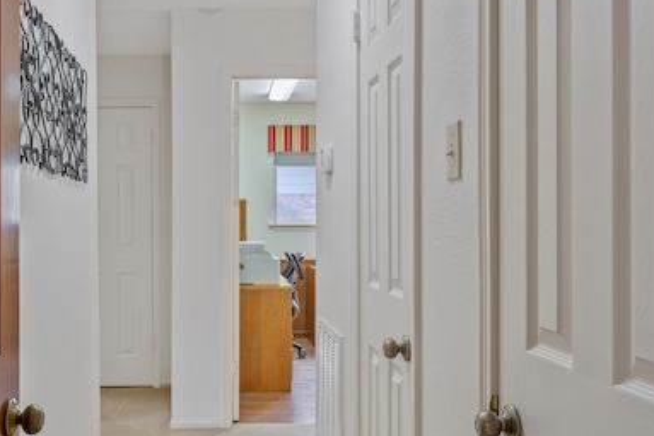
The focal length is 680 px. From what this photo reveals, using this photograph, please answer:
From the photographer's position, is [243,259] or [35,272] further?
[243,259]

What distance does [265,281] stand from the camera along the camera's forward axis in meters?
4.99

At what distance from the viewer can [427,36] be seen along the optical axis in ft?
5.10

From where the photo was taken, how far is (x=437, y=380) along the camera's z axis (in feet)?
4.89

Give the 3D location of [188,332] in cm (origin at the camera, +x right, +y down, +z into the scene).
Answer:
(-82, 68, 398)

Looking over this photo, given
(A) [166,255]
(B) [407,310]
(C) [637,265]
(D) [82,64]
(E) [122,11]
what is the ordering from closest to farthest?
1. (C) [637,265]
2. (B) [407,310]
3. (D) [82,64]
4. (E) [122,11]
5. (A) [166,255]

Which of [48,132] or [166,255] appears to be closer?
[48,132]

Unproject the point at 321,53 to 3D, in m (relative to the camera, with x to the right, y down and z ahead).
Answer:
(-0.03, -0.69, 2.91)

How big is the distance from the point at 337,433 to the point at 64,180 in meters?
1.36

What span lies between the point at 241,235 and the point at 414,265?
5.19m

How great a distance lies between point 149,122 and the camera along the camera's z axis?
16.3 feet

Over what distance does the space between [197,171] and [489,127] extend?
3.00 m

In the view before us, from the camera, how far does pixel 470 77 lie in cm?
129

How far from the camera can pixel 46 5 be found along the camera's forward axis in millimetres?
1979

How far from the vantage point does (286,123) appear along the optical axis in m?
7.31

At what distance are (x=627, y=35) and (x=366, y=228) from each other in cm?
135

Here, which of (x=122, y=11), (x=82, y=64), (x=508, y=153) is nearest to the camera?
(x=508, y=153)

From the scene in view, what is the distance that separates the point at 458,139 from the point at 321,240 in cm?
163

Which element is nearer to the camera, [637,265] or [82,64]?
[637,265]

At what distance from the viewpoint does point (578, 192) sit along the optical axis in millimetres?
916

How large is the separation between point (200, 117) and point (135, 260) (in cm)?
151

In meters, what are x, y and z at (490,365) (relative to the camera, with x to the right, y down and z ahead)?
(0.27, 0.25, 1.18)

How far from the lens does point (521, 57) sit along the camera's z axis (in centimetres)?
108
